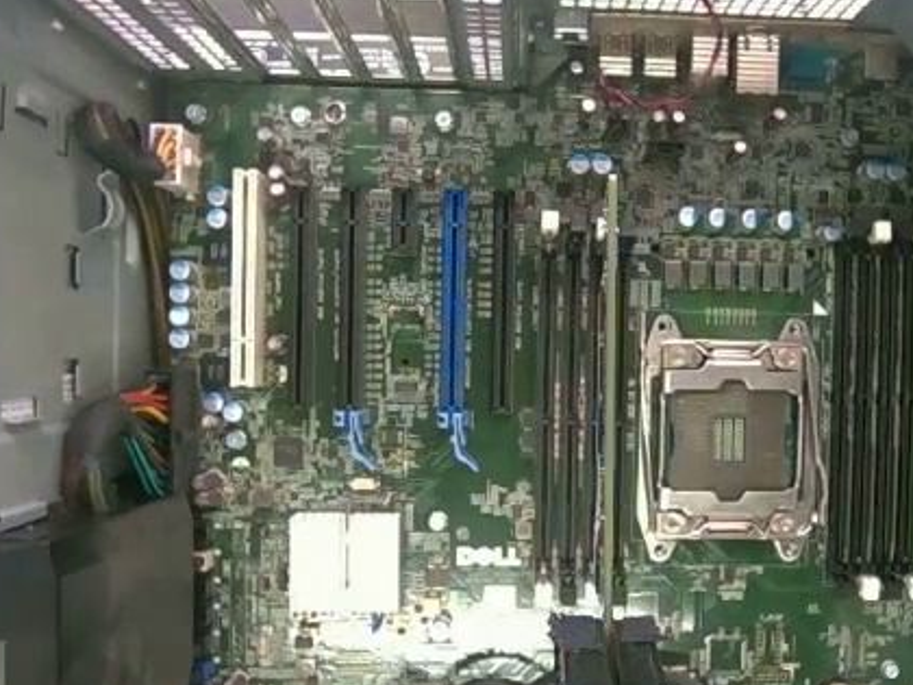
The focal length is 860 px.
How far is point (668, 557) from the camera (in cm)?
36.1
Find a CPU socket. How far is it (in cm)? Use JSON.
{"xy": [729, 407], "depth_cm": 35.8}
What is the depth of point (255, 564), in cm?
35.0
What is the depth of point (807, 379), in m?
0.36
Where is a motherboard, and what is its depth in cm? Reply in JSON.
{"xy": [559, 349], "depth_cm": 35.4}
